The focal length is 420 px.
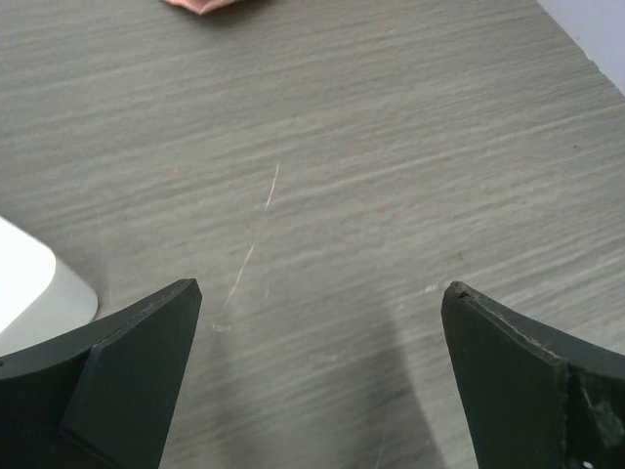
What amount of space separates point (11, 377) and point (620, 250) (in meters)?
0.254

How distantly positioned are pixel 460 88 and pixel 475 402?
0.699 ft

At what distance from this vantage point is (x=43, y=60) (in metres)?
0.274

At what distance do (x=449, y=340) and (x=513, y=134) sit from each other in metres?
0.164

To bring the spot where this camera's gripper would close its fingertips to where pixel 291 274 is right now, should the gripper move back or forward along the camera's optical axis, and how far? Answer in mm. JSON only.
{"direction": "forward", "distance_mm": 55}

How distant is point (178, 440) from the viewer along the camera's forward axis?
16.8 cm

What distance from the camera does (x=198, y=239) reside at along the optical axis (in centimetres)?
21.2

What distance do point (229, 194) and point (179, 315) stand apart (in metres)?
0.103

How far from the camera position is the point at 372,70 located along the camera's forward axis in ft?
0.900

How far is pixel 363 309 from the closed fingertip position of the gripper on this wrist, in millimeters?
54

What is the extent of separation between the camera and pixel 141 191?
226 millimetres

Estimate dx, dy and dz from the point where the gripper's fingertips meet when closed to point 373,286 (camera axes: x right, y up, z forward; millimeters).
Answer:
(28, -5, 52)

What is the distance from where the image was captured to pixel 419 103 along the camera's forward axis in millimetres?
261

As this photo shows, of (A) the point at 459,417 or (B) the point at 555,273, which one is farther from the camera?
(B) the point at 555,273

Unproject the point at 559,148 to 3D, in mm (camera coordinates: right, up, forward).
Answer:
(147, 51, 245)

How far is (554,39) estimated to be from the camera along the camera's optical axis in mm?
293

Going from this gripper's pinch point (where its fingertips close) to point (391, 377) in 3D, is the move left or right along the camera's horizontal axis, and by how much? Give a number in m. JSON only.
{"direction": "right", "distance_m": 0.033}

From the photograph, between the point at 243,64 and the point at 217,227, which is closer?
the point at 217,227

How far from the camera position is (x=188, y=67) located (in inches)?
10.73

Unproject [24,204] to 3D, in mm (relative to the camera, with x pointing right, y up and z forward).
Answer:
(-148, 15, 221)

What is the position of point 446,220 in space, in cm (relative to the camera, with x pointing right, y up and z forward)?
(7.1, 0.7, 22.0)

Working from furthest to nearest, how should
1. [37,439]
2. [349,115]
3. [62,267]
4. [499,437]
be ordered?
[349,115] → [62,267] → [499,437] → [37,439]

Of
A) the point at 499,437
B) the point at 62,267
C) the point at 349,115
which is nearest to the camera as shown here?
the point at 499,437

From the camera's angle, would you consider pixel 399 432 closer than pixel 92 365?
No

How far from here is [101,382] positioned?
0.290ft

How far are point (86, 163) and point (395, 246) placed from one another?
0.569 feet
